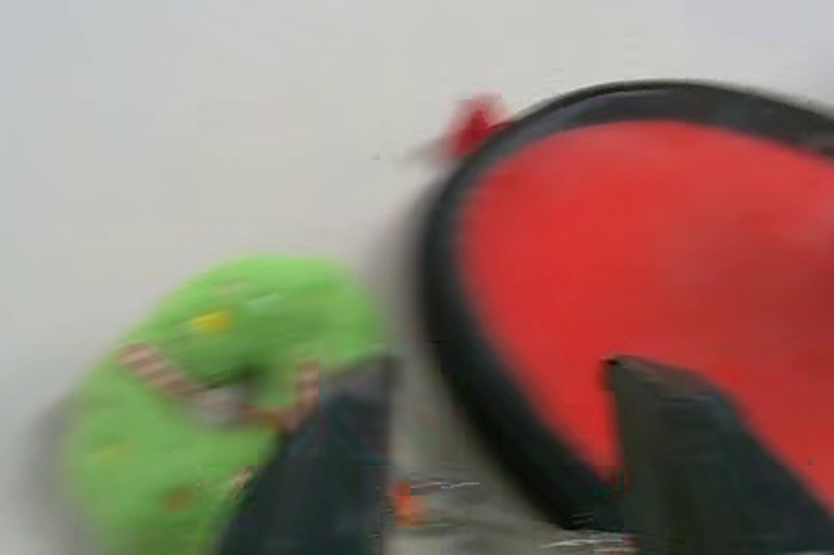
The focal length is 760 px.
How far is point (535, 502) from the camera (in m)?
0.163
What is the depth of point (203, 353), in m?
0.167
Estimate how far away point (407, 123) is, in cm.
24.7
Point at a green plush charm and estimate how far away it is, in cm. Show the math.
Position in the image: (184, 409)
Edges: (92, 530), (320, 260)
Span in pixels = √((320 - 92)² + (530 - 260)²) = 353 px
Actual span ≈ 7.8 cm
Distance = focal length × actual span / span in pixels = 760 × 7.8 / 353 = 16.8 cm
